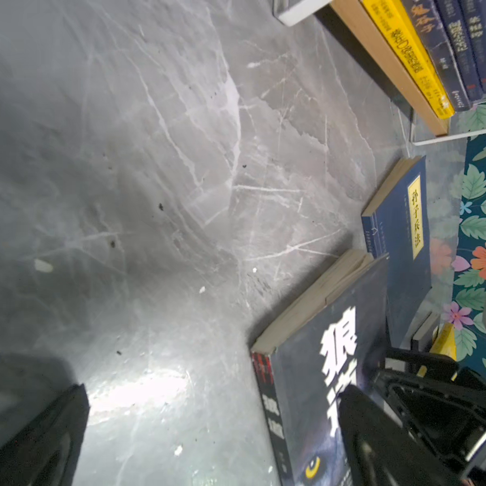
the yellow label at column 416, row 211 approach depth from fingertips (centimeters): 24.2
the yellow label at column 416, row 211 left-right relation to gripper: right
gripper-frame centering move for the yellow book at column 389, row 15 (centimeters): right 10.2, up 12.8
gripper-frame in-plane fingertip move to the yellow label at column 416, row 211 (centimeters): right 24.3, down 2.2
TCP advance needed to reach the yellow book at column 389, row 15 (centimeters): 13.2
